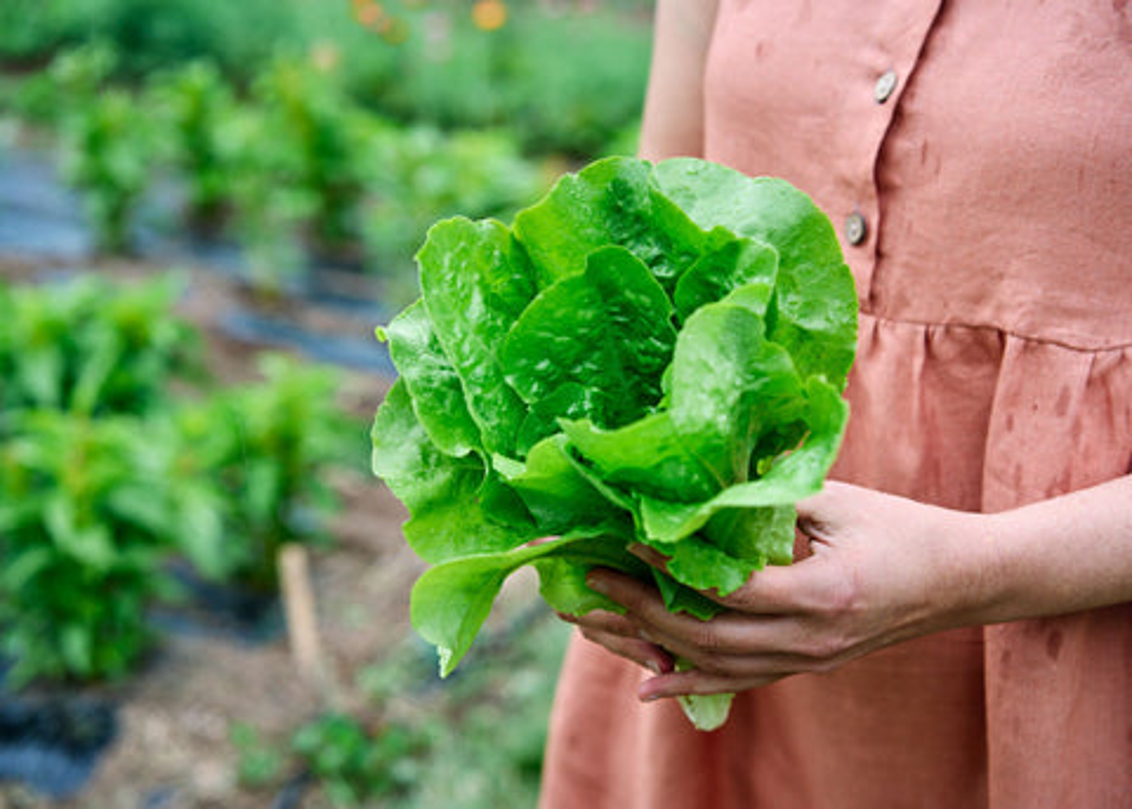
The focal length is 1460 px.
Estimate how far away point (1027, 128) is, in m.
0.695
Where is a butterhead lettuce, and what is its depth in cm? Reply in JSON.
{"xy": [614, 390], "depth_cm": 66.9}
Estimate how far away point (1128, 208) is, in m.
0.691
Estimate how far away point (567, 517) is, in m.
0.648
